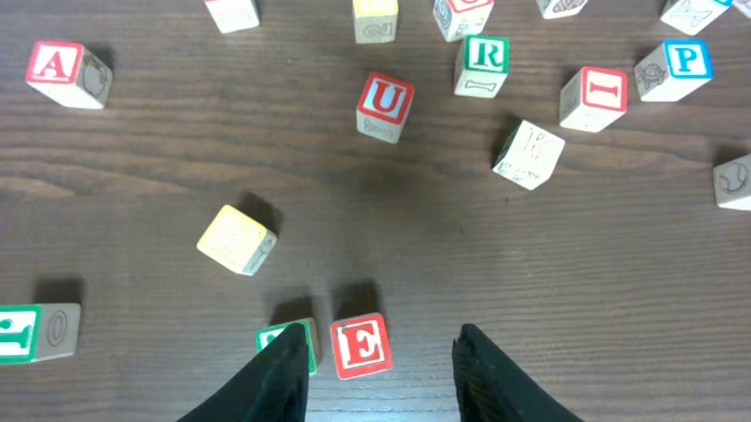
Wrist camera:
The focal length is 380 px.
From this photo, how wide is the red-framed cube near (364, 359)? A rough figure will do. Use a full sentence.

In reality, the red-framed cube near (364, 359) is 30 mm wide.

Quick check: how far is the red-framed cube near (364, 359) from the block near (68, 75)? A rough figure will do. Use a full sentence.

distance from the red-framed cube near (364, 359) to the block near (68, 75) is roughly 250 mm

